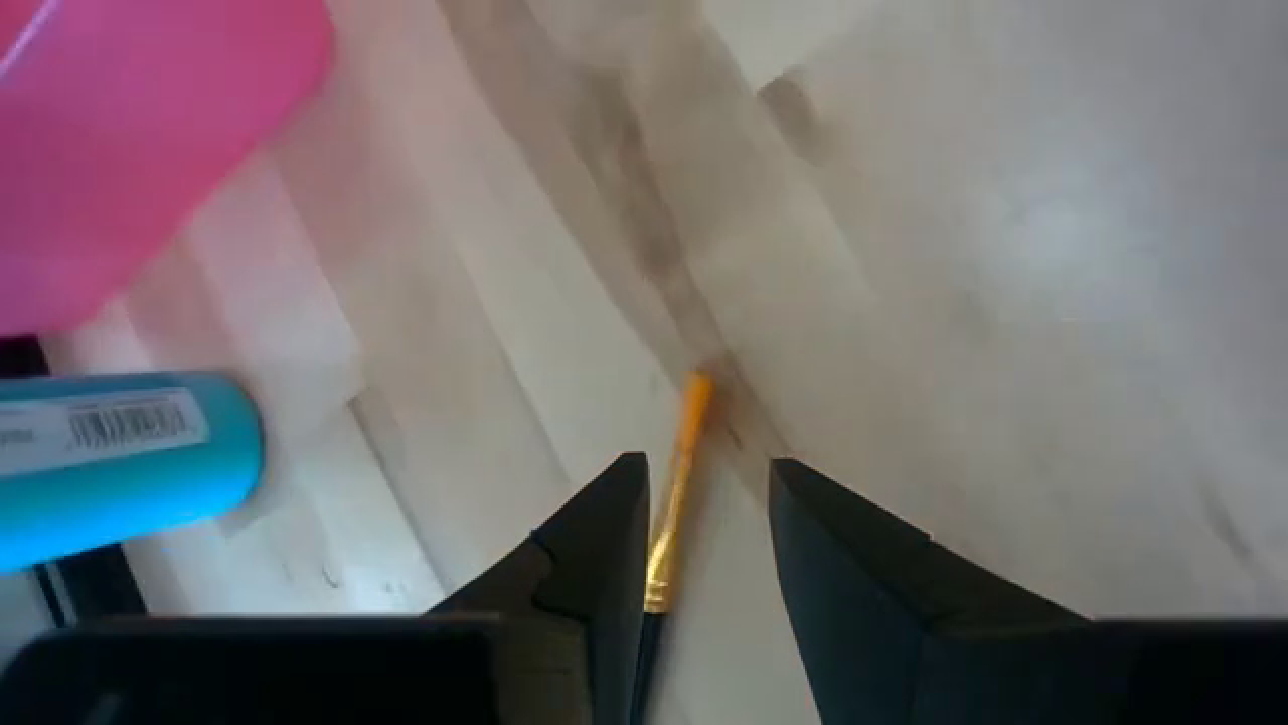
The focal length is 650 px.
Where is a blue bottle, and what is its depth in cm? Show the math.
Position in the image: (131, 450)
Opposite edges: (125, 376), (133, 535)
Apparent size = √((133 − 125)² + (535 − 376)²) = 159 px
True size ≈ 4.5 cm
Depth = focal length × true size / apparent size = 650 × 4.5 / 159 = 18.4 cm
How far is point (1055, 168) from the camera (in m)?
0.127
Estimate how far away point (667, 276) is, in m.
0.158
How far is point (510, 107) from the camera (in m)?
0.171
